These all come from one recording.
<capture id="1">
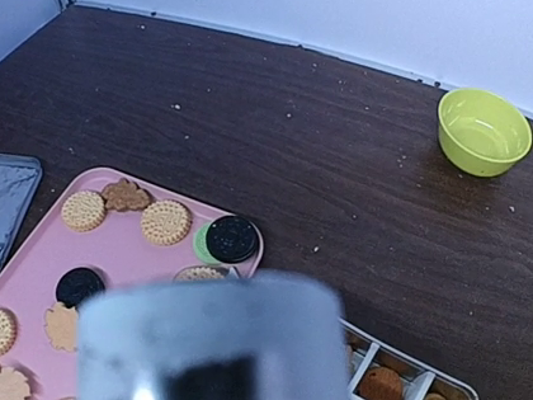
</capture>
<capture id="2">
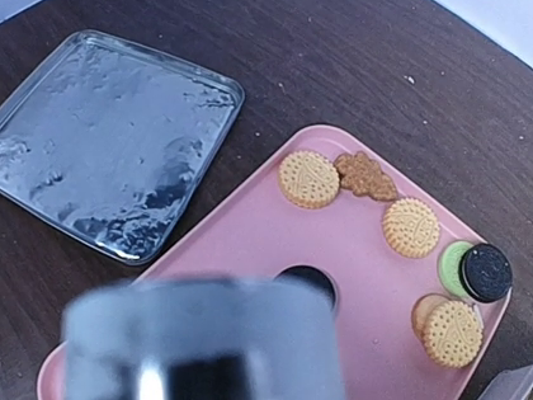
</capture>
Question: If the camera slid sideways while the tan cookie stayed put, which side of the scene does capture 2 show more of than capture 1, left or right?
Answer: left

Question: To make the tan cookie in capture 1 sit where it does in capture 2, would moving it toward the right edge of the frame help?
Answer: yes

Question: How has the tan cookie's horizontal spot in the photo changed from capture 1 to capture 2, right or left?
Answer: right

